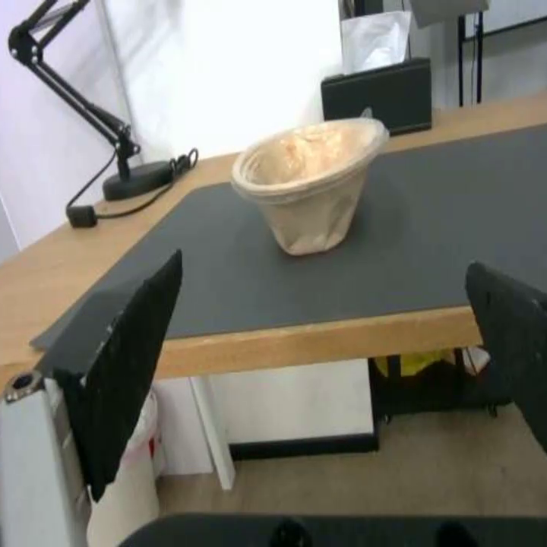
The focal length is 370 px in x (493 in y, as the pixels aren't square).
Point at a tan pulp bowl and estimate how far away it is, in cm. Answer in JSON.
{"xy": [298, 203], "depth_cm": 30.0}
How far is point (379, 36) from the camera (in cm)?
69.2
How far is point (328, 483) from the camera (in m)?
1.137
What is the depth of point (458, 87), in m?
2.660
